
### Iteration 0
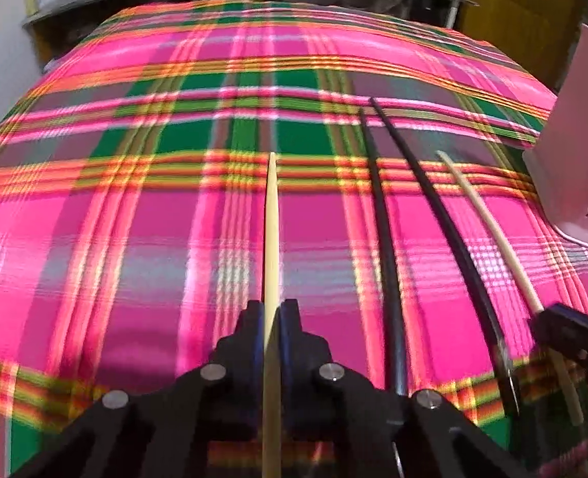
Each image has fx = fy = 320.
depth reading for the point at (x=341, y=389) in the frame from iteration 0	7.4 cm.
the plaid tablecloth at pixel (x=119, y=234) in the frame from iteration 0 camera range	14.1 cm.

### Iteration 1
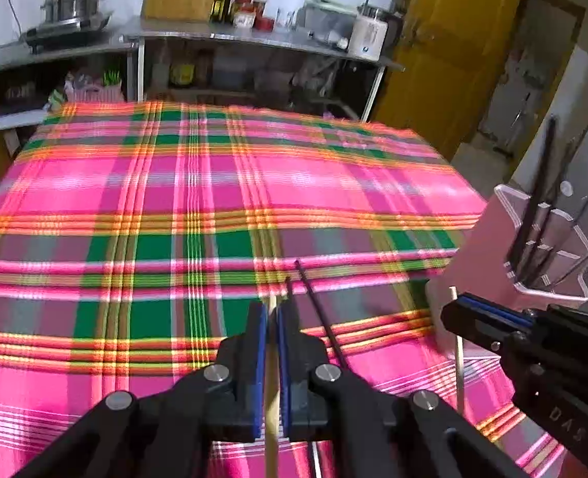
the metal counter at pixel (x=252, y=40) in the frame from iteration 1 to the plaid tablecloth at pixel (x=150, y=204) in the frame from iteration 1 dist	95.3 cm.
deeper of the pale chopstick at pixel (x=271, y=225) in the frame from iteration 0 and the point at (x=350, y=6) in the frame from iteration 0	The point at (x=350, y=6) in the frame from iteration 0.
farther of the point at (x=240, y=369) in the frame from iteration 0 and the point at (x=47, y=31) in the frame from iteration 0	The point at (x=47, y=31) in the frame from iteration 0.
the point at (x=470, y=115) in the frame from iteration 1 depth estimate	173.8 cm.
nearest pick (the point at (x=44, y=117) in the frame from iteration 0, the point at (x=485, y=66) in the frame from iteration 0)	The point at (x=44, y=117) in the frame from iteration 0.
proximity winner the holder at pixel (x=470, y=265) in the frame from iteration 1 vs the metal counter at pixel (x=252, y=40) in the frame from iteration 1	The holder.
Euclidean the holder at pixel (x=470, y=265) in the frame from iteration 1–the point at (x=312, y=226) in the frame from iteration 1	17.0 cm.
